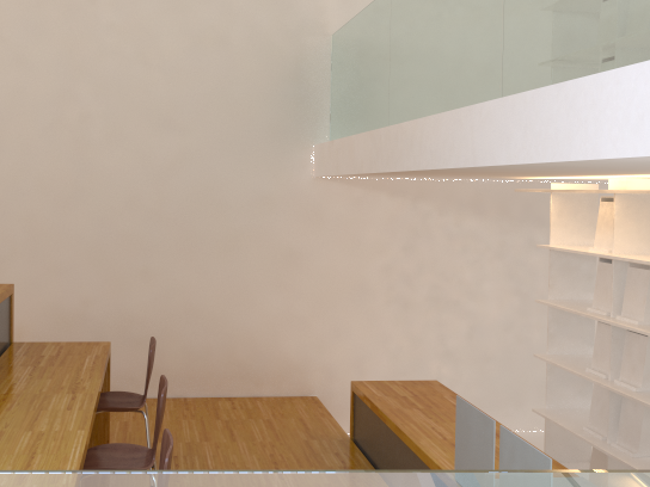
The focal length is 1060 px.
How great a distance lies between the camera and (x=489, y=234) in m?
7.65

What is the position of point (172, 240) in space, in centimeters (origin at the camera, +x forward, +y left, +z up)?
(728, 105, 2)

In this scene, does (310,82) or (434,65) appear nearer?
(434,65)

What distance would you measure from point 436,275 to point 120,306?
88.2 inches

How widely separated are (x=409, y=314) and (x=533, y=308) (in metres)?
0.93

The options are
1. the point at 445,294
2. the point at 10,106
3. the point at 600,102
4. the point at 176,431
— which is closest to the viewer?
the point at 600,102

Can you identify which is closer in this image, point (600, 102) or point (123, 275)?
point (600, 102)

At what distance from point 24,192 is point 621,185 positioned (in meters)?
3.91

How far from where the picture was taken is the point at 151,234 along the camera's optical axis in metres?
7.25

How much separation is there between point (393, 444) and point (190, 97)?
311 centimetres

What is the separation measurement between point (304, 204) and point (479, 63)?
3458 millimetres

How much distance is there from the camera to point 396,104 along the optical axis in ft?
17.8

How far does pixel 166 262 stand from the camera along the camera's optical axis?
7.28m

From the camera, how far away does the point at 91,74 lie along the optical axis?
23.4 ft

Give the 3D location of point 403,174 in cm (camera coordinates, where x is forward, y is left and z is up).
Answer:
(586, -43, 38)

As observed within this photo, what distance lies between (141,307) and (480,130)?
409 centimetres

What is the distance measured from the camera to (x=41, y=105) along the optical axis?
7.09 metres

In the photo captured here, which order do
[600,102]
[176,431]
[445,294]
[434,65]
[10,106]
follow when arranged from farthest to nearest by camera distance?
[445,294] → [10,106] → [176,431] → [434,65] → [600,102]

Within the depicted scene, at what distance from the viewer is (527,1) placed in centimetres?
356

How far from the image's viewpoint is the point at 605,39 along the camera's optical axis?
2951 mm

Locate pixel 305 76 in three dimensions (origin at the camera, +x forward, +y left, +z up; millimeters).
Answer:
(7369, 138, 1162)

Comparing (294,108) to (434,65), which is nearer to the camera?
(434,65)

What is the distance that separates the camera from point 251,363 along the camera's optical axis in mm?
7415
